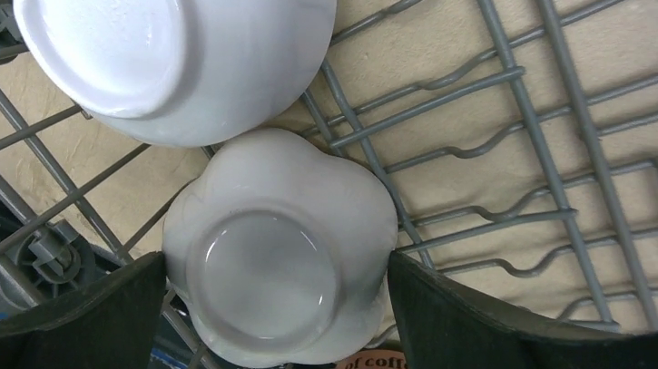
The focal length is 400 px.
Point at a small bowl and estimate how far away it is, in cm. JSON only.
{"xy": [176, 30], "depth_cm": 10.2}
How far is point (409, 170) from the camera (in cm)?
16.5
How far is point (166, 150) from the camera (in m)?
0.20
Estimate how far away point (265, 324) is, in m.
0.12
